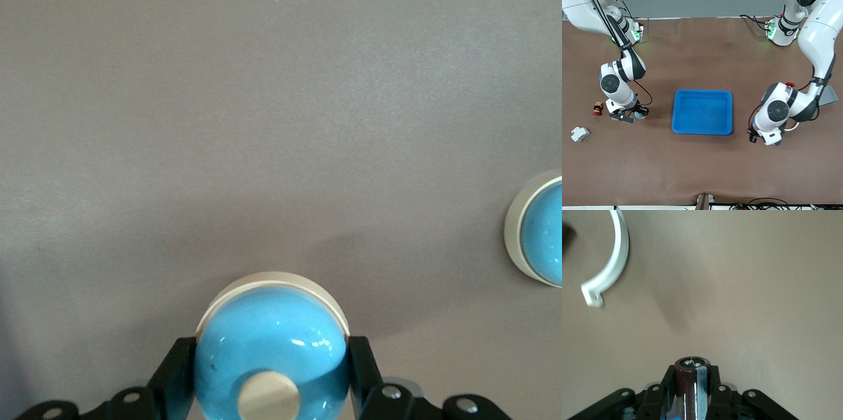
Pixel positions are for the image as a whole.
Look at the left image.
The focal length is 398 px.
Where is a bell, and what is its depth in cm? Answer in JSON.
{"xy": [270, 373], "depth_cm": 11.9}
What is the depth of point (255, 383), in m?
0.119
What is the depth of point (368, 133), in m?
0.216
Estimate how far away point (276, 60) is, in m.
0.211
